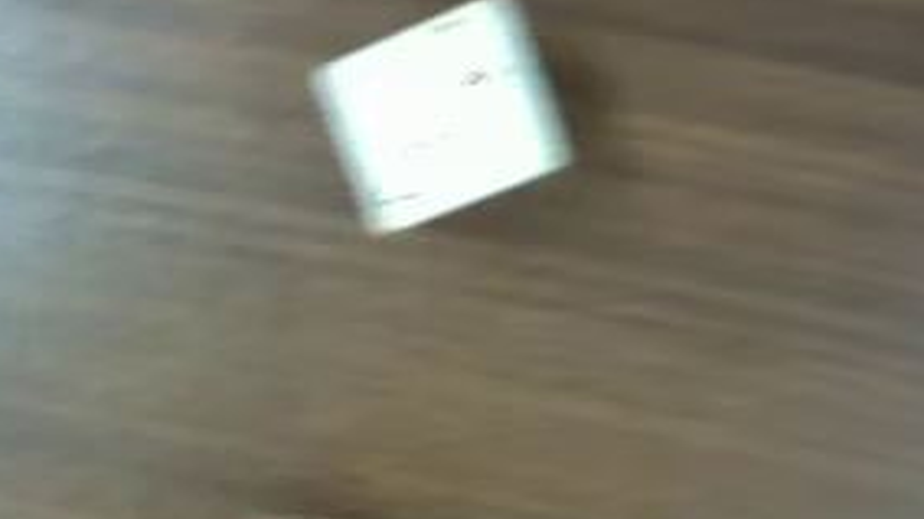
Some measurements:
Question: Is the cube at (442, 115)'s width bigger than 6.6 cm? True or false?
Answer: False

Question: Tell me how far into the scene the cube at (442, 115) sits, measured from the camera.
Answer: Approximately 174 mm

